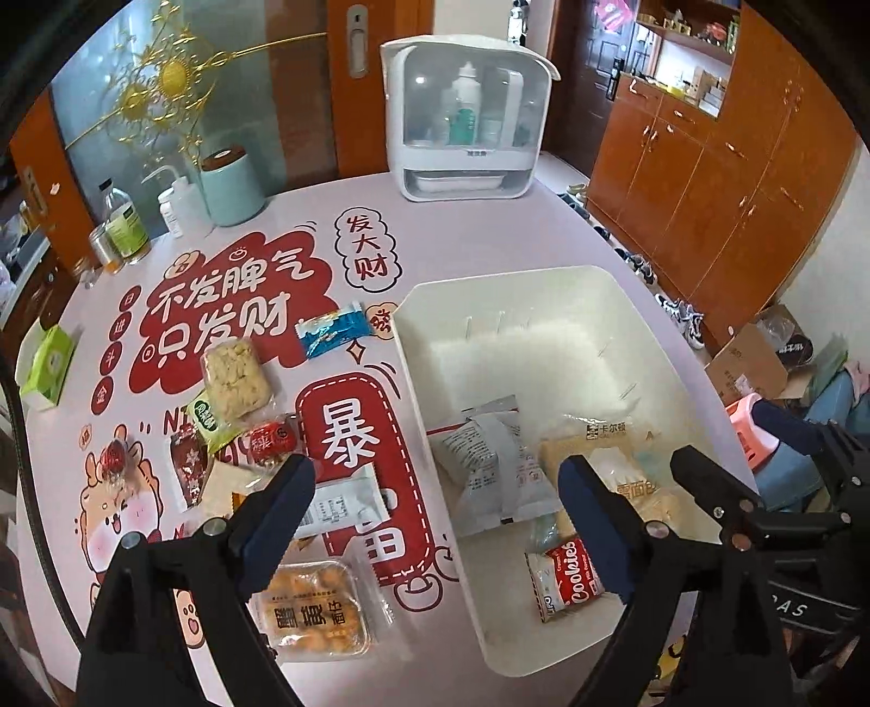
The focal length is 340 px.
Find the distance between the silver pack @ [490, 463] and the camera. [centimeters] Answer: Roughly 23.7 cm.
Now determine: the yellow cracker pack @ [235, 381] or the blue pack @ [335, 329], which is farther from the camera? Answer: The blue pack sits farther back.
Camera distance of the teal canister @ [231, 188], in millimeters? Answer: The teal canister @ [231, 188] sits about 433 mm away.
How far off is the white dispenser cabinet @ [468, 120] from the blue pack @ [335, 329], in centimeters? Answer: Roughly 39.4 cm.
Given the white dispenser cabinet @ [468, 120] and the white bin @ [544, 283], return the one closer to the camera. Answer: The white bin is the nearer one.
